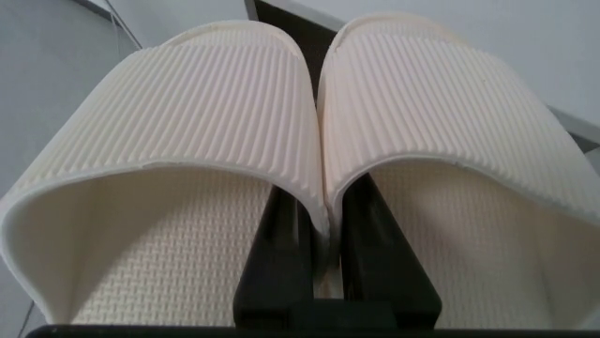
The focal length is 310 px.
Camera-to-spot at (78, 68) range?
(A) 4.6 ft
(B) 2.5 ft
A
